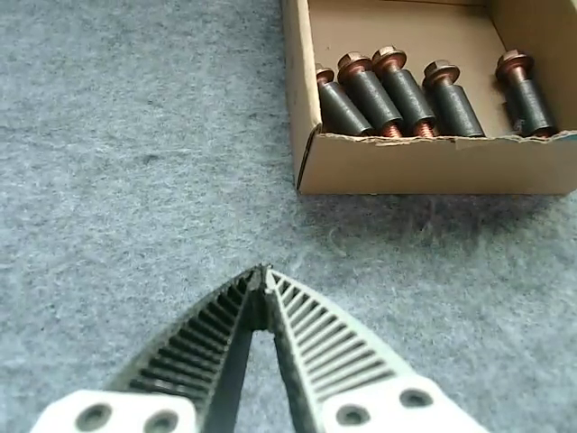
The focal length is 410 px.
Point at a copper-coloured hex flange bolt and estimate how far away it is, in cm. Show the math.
Pixel: (357, 77)
Endpoints: (356, 105), (384, 89)
Apparent size = √((384 − 356)² + (105 − 89)²) = 32 px
Physical size ≈ 1.7 cm
Distance = focal length × physical size / apparent size = 410 × 1.7 / 32 = 21.8 cm
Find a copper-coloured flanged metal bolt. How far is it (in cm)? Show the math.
Pixel: (455, 113)
Endpoints: (435, 108), (466, 96)
Apparent size = √((466 − 435)² + (108 − 96)²) = 33 px
Physical size ≈ 1.7 cm
Distance = focal length × physical size / apparent size = 410 × 1.7 / 33 = 21.1 cm
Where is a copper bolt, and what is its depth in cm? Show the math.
Pixel: (516, 63)
Endpoints: (499, 60), (528, 75)
Apparent size = √((528 − 499)² + (75 − 60)²) = 33 px
Physical size ≈ 1.9 cm
Distance = focal length × physical size / apparent size = 410 × 1.9 / 33 = 23.6 cm
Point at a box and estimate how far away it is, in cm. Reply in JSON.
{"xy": [465, 32], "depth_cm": 27.0}
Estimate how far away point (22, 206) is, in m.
0.185
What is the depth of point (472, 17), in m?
0.277
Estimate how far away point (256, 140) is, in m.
0.215
